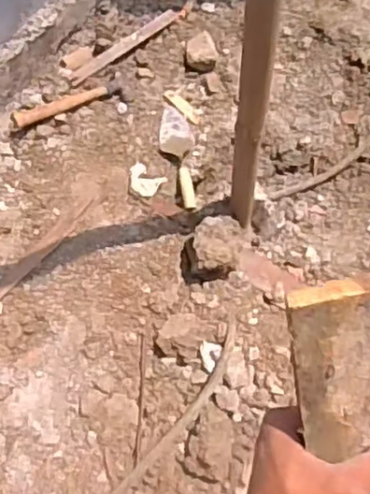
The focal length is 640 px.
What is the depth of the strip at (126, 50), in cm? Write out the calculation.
Edge pixels: (70, 82), (180, 10)
True span ≈ 36.9 cm
Span in the image = sqrt((180 - 70)^2 + (82 - 10)^2) = 131 px
Distance from the camera = focal length * true span / span in the image = 640 * 36.9 / 131 = 180.3 cm
